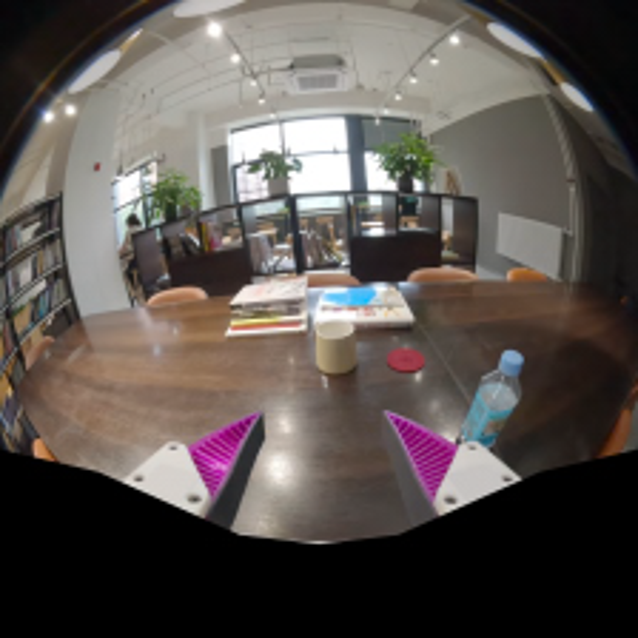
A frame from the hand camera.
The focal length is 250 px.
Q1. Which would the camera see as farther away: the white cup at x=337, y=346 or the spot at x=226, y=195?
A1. The spot at x=226, y=195.

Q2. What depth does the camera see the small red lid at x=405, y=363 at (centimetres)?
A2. 52.3 centimetres.

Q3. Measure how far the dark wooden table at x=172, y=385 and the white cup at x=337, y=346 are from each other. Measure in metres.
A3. 0.403 metres.

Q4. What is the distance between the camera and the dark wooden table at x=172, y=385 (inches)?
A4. 19.9 inches.

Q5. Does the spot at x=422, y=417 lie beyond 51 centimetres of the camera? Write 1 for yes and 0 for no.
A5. 0

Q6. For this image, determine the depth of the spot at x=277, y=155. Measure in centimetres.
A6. 157.5 centimetres.

